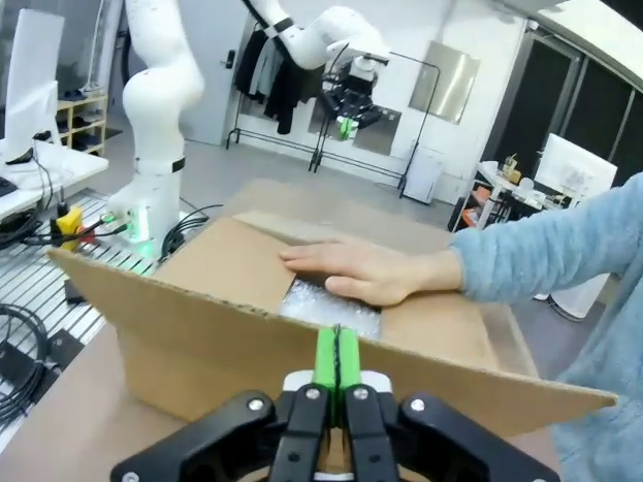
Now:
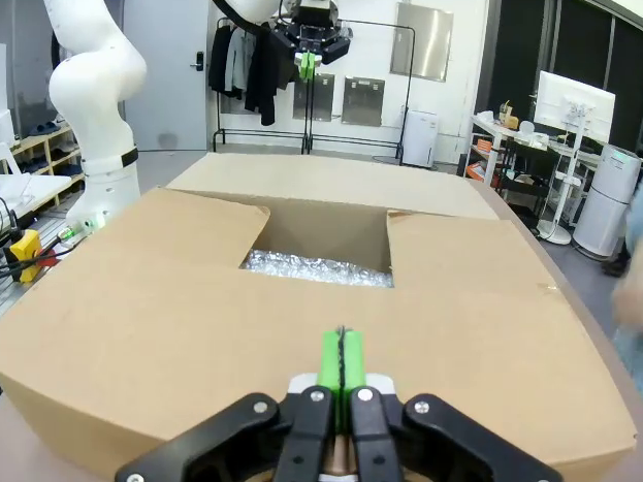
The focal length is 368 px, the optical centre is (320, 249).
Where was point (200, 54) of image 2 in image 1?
[232, 52]
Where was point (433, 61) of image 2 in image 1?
[452, 102]
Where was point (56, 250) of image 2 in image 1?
[96, 230]
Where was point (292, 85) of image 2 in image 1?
[313, 100]
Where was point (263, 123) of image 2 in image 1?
[279, 131]
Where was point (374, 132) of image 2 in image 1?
[381, 160]
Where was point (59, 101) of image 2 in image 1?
[131, 107]
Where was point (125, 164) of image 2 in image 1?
[174, 170]
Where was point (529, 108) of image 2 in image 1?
[534, 164]
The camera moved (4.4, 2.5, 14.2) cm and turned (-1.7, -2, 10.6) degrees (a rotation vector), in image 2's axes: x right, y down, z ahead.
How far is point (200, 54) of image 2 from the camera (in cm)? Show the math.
In image 1: (232, 52)
Lens distortion: too large to triangulate
Estimated depth ≈ 323.5 cm
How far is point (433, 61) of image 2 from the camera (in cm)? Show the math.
In image 1: (452, 102)
Lens distortion: too large to triangulate
Estimated depth ≈ 345.1 cm
